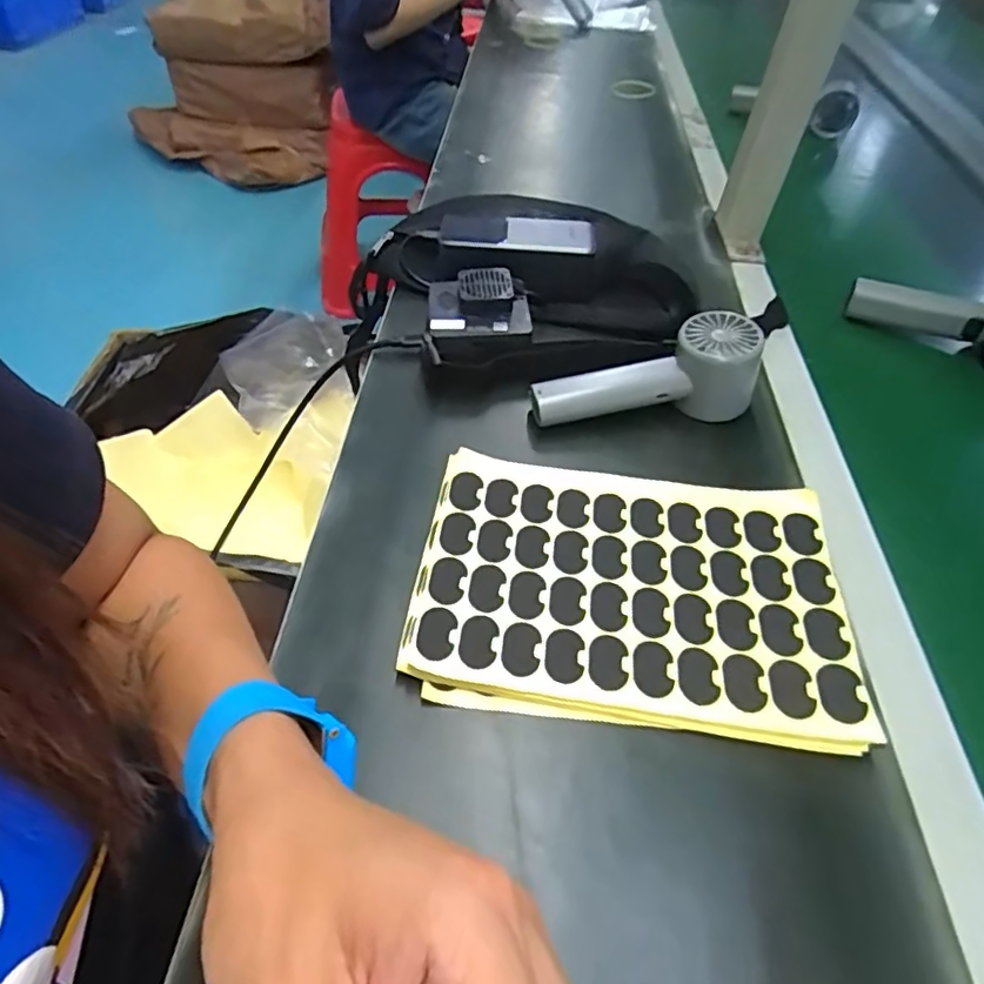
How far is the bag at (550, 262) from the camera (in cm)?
57.0
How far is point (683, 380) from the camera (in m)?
0.448
